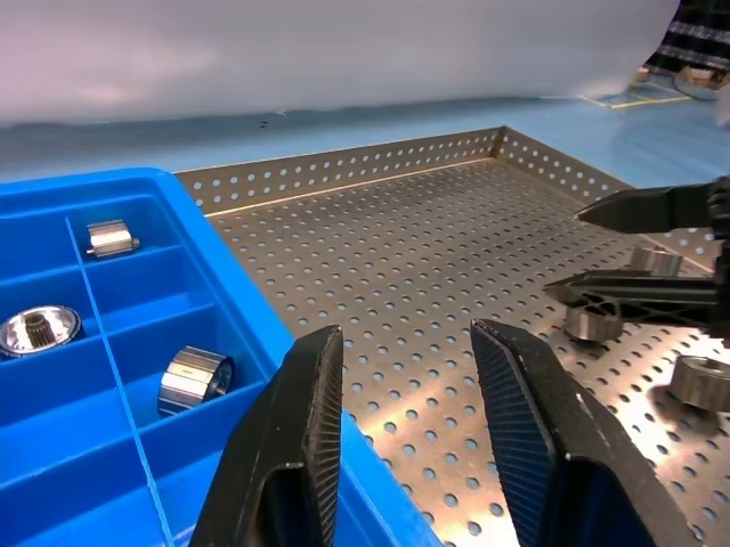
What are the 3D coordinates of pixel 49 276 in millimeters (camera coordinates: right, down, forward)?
(-172, -2, 240)

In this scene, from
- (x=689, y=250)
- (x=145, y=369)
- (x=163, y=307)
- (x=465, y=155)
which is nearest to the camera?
(x=145, y=369)

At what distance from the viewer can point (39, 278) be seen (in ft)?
0.781

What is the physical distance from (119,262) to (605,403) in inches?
11.79

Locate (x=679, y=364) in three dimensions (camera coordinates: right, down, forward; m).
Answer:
(0.197, 0.054, 0.281)

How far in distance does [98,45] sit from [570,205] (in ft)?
1.758

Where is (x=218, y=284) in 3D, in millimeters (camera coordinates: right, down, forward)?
(-75, 3, 225)

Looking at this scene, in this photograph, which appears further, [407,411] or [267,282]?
[267,282]

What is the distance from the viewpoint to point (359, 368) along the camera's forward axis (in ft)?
0.876

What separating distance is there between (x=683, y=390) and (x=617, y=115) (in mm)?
796

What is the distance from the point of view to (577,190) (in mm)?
510

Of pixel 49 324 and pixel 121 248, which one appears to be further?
pixel 121 248

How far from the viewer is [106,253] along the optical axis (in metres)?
0.279

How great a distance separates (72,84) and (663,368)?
0.602 m

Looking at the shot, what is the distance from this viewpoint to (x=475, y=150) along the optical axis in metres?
0.570

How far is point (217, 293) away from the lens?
23.1 cm

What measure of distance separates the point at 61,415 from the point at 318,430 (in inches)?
7.97

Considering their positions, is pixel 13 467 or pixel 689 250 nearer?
pixel 13 467

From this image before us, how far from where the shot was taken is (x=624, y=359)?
0.999ft

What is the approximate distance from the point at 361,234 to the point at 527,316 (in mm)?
154

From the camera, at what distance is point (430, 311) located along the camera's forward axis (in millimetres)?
320

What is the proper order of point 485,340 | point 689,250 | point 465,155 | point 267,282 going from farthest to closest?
point 465,155
point 689,250
point 267,282
point 485,340

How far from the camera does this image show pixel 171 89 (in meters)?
0.524
